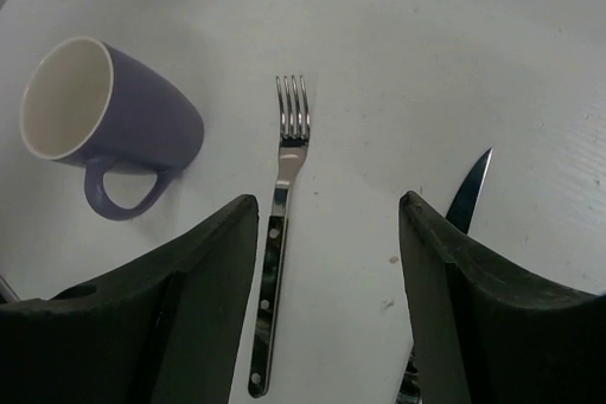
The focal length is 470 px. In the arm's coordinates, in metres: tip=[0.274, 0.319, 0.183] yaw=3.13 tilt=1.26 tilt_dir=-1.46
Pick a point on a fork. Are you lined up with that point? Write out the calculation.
Fork: at (278, 210)
Going straight down, the gripper lands at: (429, 257)
Offset right in the picture ≈ -0.101 m
Offset up in the picture ≈ 0.037 m
Picture right, in the arm's axes = (cos(yaw), sin(yaw)) = (cos(3.13), sin(3.13)) = (-1.000, 0.012)
Picture up, in the arm's axes = (-sin(yaw), cos(yaw)) = (-0.012, -1.000)
Move = offset right × picture right + offset up × picture up = -0.101 × (-1.000, 0.012) + 0.037 × (-0.012, -1.000) = (0.101, -0.038) m
Target = tip + move = (0.274, 0.319) + (0.101, -0.038) = (0.375, 0.281) m
Length of the move = √(0.101² + (-0.038)²) = 0.108 m
Lined up (within 0.02 m)? 0.108 ≥ 0.02, so no
